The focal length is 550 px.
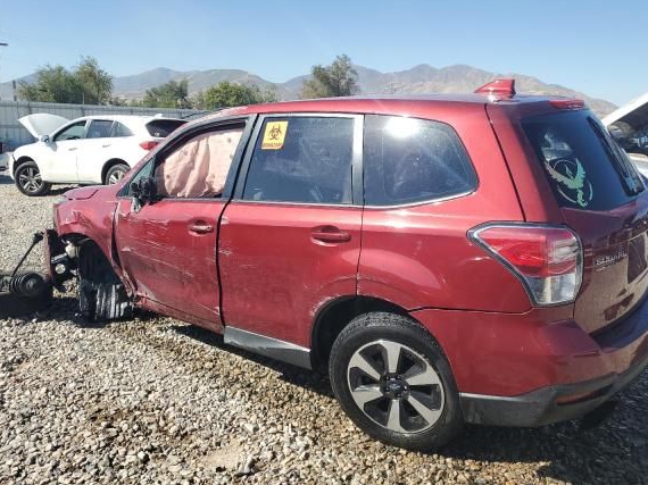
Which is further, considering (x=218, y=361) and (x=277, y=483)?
(x=218, y=361)

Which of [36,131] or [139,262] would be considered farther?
[36,131]

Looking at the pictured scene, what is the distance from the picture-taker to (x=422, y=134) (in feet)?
8.70

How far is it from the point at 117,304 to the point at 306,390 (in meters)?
1.99

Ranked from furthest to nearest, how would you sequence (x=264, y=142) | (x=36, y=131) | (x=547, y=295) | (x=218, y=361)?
(x=36, y=131) > (x=218, y=361) > (x=264, y=142) > (x=547, y=295)

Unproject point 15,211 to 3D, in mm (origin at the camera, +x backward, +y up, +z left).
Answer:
(-10352, 577, 5800)

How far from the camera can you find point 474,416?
2520 millimetres

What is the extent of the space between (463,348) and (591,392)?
22.1 inches

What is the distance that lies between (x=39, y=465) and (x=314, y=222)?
1830 mm

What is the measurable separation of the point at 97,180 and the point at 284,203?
9414mm

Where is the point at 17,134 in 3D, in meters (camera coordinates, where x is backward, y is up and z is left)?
(-29.08, 5.70, 16.16)

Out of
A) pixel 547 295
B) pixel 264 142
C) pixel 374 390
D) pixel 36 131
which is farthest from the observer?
pixel 36 131

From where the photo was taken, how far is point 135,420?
312 centimetres

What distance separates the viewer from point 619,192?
9.01 ft

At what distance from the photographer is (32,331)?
4.42 meters

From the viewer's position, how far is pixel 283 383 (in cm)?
359

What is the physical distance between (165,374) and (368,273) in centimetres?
182

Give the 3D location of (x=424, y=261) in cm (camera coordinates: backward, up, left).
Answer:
(-248, -9, -45)

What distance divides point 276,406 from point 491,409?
134cm

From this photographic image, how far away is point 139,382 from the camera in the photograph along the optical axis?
141 inches

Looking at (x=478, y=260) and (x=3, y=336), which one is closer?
(x=478, y=260)

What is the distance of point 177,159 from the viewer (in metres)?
3.88

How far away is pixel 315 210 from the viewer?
2899 mm
